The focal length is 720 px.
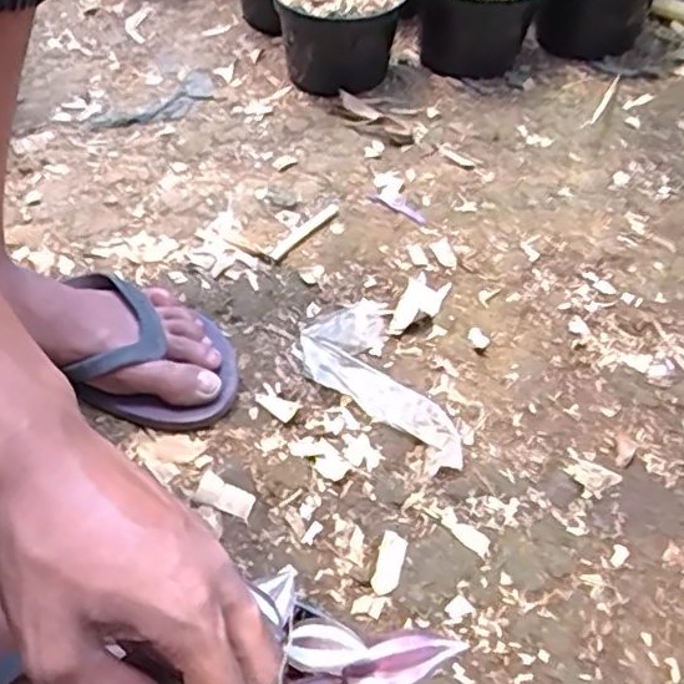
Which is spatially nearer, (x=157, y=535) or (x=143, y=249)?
(x=157, y=535)

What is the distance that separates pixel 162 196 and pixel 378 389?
29.6cm

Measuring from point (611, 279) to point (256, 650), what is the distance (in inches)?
18.70

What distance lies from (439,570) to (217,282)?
0.30 meters

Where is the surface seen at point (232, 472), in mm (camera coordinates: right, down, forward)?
(-80, 94, 524)

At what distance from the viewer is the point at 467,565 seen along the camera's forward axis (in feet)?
1.60

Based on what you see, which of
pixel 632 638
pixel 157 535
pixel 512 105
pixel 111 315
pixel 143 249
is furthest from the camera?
pixel 512 105

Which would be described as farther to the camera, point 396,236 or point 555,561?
point 396,236

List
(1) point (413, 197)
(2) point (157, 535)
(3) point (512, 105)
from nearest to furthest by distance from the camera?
1. (2) point (157, 535)
2. (1) point (413, 197)
3. (3) point (512, 105)

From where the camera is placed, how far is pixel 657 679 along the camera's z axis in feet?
1.51

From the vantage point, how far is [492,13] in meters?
0.77

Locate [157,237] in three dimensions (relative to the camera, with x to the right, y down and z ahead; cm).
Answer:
(-16.9, -9.6, 64.9)

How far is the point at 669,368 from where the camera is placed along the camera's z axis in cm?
59.2

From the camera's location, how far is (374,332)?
1.984 feet

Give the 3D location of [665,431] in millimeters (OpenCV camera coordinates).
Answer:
(241, 66, 555)

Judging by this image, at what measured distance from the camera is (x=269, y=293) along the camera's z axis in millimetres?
620

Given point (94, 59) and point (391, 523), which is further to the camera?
point (94, 59)

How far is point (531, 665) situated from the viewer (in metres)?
0.46

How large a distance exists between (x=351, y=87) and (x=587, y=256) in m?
0.33

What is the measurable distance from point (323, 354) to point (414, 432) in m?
0.10

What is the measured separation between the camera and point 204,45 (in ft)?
2.79

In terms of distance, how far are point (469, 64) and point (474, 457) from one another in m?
0.49

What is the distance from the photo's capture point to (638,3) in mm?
820
